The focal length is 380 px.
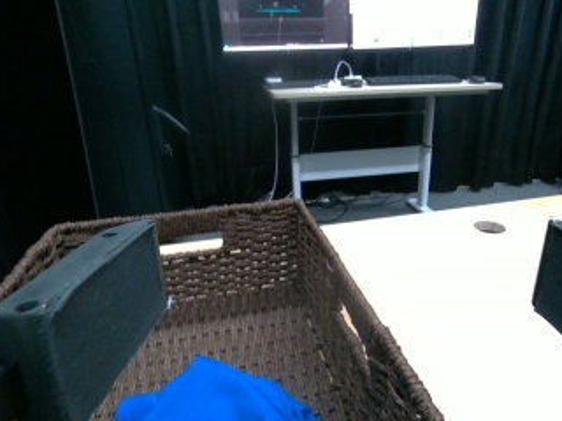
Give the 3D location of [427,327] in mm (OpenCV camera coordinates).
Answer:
(159, 127, 401)

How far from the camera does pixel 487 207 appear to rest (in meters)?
0.676

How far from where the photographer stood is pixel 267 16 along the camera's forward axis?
1672 millimetres

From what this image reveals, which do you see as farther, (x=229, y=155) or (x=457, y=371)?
(x=229, y=155)

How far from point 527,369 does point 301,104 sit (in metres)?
1.822

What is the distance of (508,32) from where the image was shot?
208.4cm

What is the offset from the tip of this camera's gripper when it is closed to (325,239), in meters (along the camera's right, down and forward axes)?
(0.023, 0.019, 0.233)

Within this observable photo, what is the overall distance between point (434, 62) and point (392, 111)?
0.339 m

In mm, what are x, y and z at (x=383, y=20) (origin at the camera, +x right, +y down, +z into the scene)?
(478, -887, 1736)

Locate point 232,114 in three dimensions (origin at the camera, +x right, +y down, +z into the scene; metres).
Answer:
(-0.251, -0.506, 2.040)

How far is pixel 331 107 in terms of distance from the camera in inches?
80.16

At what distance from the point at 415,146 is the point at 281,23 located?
979mm

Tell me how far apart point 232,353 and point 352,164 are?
1741mm

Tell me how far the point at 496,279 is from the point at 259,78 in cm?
173.7

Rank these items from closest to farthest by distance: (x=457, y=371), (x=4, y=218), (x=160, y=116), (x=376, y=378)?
(x=376, y=378) < (x=457, y=371) < (x=4, y=218) < (x=160, y=116)

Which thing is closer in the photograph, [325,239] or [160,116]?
[325,239]

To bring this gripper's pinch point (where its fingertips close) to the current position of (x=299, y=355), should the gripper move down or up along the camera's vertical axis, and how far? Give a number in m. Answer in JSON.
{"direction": "down", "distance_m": 0.134}

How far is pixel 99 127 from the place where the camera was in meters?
1.357

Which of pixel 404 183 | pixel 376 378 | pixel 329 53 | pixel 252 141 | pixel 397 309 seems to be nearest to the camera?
pixel 376 378

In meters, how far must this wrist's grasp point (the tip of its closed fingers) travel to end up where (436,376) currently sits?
0.299

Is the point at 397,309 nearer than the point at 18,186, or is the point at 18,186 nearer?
the point at 397,309

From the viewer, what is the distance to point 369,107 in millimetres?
2065

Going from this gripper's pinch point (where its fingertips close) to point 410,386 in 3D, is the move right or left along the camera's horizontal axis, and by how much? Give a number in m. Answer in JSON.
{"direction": "right", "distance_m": 0.049}

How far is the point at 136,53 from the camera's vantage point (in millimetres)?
1318

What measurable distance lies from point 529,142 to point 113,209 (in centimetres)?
241.4

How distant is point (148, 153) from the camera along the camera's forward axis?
56.75 inches

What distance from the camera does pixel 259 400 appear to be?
0.836 ft
